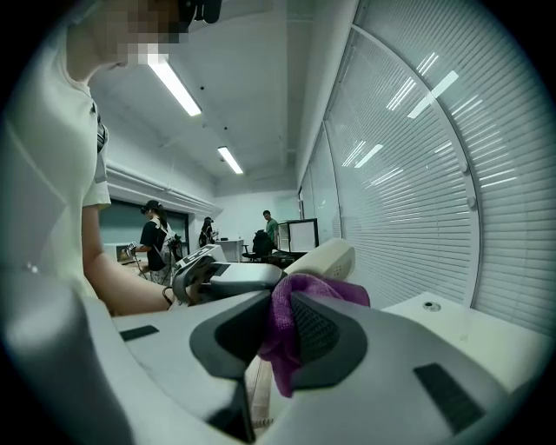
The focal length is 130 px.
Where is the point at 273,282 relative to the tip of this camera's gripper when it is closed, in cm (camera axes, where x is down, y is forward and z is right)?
(-0.5, 0.2, 0.1)

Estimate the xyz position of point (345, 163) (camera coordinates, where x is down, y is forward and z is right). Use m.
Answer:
(-0.556, 1.033, 0.583)

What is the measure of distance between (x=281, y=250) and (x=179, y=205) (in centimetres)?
274.4

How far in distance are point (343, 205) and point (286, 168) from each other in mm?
3848

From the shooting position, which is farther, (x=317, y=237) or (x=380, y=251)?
(x=317, y=237)

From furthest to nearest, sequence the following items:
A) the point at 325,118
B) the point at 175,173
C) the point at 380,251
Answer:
the point at 175,173 → the point at 325,118 → the point at 380,251

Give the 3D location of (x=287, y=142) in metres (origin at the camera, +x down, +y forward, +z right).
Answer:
(-2.249, 3.191, 0.200)

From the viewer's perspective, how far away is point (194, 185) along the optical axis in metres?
3.401

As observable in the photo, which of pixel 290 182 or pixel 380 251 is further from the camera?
pixel 290 182

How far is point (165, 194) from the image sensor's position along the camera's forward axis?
224.7 cm

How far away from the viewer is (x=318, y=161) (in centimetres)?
180.9

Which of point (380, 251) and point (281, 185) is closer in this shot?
point (380, 251)

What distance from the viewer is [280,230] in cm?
210.7

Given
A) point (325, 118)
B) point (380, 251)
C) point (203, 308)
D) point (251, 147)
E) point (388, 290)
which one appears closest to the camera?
point (203, 308)

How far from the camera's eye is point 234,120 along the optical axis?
228.1 cm

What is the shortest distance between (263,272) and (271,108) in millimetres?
3120

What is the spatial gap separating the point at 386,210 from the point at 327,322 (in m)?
0.804

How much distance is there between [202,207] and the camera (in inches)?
141.23

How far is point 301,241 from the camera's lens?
1.669 metres

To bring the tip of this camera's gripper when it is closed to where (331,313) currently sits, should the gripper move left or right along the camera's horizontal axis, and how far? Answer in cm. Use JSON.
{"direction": "right", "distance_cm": 3.6}

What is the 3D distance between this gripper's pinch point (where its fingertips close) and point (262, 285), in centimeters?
0.8

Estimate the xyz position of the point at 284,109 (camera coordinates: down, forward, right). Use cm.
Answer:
(-225.8, 203.4, 9.3)

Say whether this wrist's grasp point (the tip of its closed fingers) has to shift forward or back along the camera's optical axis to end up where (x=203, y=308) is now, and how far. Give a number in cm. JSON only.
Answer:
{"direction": "back", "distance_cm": 4.3}

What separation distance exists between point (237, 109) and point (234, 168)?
4.891 feet

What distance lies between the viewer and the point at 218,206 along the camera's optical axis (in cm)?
420.1

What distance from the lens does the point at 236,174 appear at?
4.542 metres

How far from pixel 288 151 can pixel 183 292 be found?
159.20 inches
